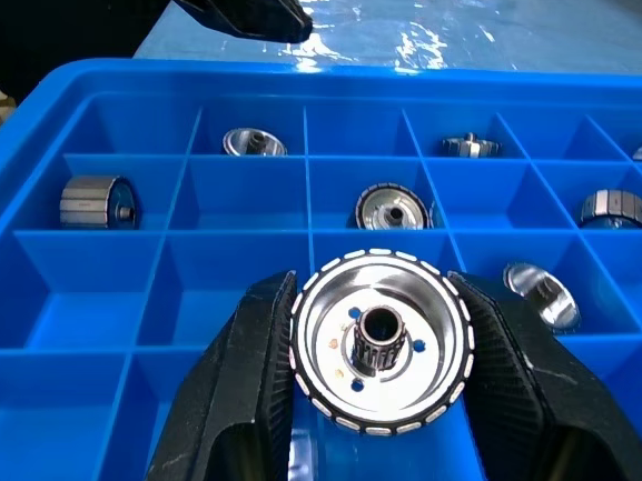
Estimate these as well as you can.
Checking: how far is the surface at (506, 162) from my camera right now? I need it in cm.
Around 20.4 centimeters

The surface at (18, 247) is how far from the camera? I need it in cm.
Around 15.7 centimeters

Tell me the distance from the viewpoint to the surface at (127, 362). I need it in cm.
Around 12.2 centimeters

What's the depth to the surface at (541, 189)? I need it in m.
Around 0.198 meters

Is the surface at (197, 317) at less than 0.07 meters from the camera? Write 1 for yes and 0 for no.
0

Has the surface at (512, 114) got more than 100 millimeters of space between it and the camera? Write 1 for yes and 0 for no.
1

